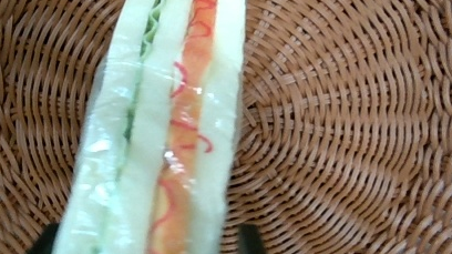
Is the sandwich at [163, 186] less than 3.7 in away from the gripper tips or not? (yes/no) Yes
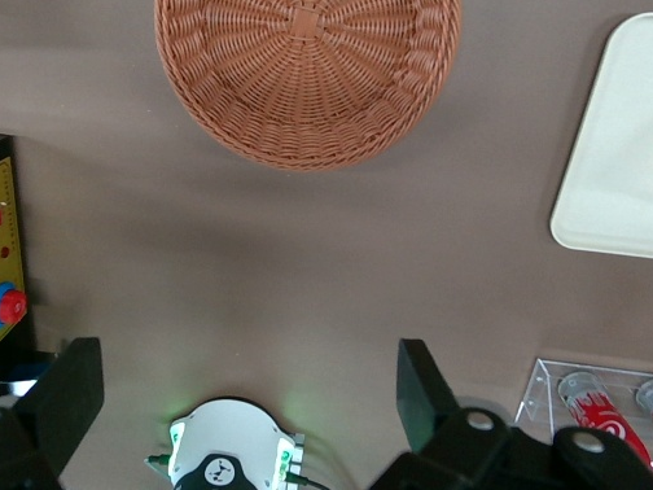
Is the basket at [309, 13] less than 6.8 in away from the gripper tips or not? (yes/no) No
